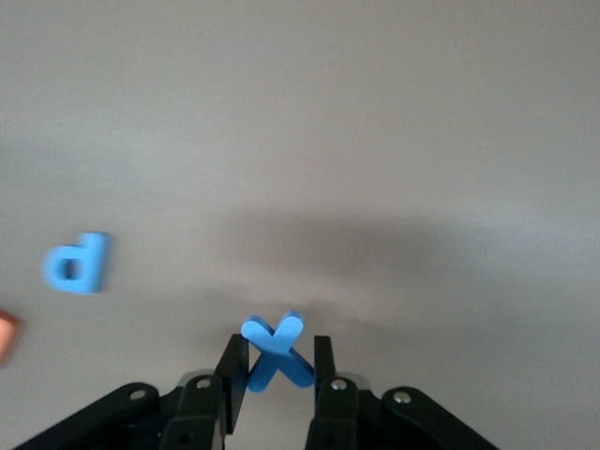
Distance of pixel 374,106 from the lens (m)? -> Roughly 0.194 meters.
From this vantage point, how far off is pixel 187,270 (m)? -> Roughly 0.196 meters.
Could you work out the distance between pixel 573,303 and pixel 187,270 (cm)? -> Roughly 21.8 centimeters.
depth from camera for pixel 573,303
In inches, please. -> Roughly 8.1 inches.
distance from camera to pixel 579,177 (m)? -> Roughly 0.201 meters.
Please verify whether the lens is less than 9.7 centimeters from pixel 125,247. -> No.
